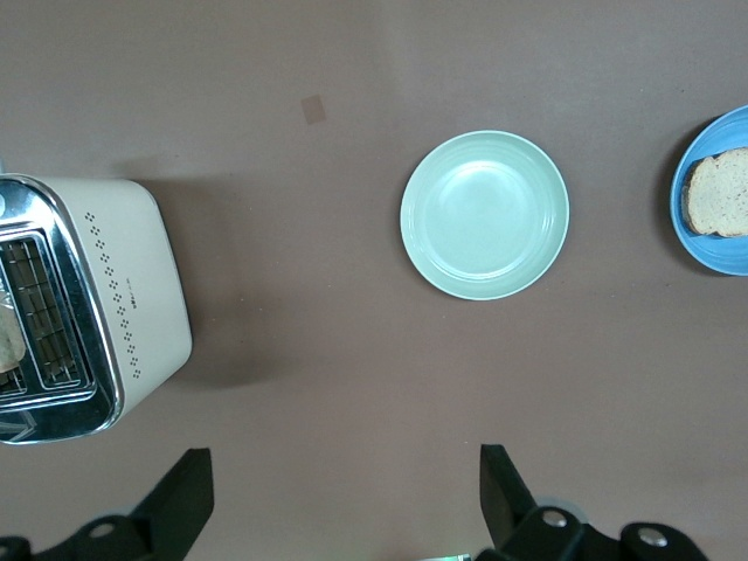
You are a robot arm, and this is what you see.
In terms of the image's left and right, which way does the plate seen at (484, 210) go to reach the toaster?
left

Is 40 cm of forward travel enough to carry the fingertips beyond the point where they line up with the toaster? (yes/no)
yes

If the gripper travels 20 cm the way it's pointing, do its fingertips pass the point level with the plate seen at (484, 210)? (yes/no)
no

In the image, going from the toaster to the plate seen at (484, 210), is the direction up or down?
up

